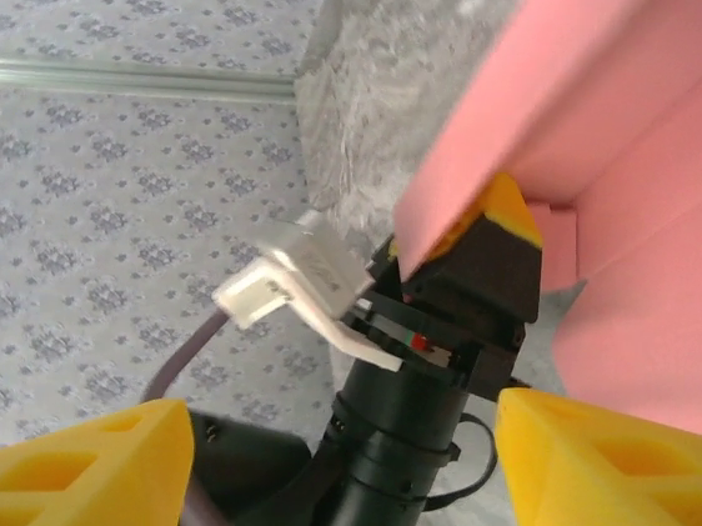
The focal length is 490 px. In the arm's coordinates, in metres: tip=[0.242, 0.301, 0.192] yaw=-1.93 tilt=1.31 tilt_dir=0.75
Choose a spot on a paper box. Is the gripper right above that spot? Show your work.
Paper box: pixel (635, 120)
Spot straight below the gripper: right of the image
Offset right in the image ≈ -0.073 m
Offset up in the image ≈ 0.081 m
Image right, in the arm's axes = (cos(yaw), sin(yaw)) = (cos(-1.93), sin(-1.93)) = (-0.352, -0.936)
Image up, in the arm's axes = (-sin(yaw), cos(yaw)) = (0.936, -0.352)
Move = offset right * image right + offset up * image up = -0.073 * (-0.352, -0.936) + 0.081 * (0.936, -0.352) = (0.102, 0.040) m
New position = tip + move = (0.242, 0.301) + (0.102, 0.040) = (0.344, 0.341) m
Distance to move = sqrt(0.102^2 + 0.040^2) = 0.110 m
Lined up (within 0.02 m)? 0.110 >= 0.02, so no
